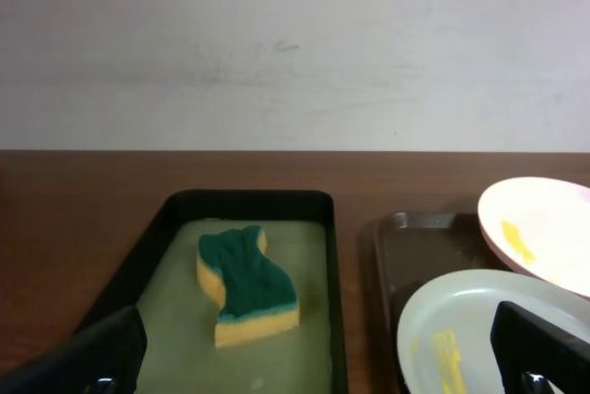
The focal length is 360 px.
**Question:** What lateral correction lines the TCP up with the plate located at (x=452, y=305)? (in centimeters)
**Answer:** right by 12.0

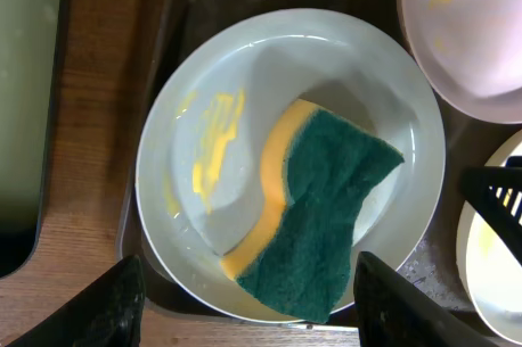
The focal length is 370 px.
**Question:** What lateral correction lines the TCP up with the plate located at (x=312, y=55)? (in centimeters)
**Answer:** right by 3.7

